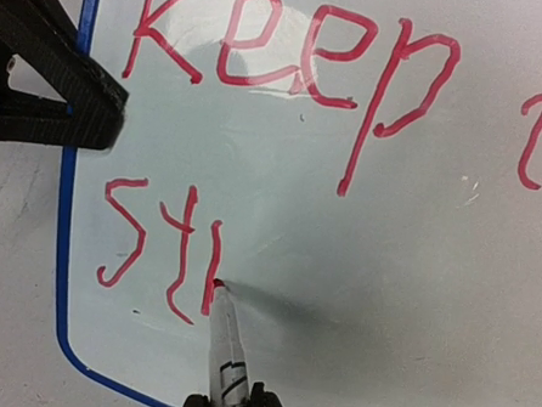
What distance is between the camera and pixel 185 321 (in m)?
0.16

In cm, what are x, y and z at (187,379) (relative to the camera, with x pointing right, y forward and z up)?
(-3.5, 17.0, -7.7)

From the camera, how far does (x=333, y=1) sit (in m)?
0.10

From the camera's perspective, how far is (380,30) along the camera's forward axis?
0.10m

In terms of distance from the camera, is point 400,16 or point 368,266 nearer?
point 400,16

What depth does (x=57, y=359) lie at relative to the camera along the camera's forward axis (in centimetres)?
20.1

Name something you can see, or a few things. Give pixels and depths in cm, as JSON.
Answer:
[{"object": "marker", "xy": [229, 352], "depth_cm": 10.8}]

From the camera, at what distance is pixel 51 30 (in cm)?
11.2

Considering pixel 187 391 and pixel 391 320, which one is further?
pixel 187 391

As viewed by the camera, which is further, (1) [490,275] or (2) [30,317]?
(2) [30,317]

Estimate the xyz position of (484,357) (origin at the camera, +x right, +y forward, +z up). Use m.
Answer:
(0.082, 0.139, -0.058)

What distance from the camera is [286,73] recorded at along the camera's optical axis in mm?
115

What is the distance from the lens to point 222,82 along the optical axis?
0.12 metres

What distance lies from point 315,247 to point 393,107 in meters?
0.05

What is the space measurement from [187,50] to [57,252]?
0.326 feet

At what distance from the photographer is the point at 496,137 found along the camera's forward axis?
0.361ft

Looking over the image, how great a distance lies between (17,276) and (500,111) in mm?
262

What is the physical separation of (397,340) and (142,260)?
9.8cm
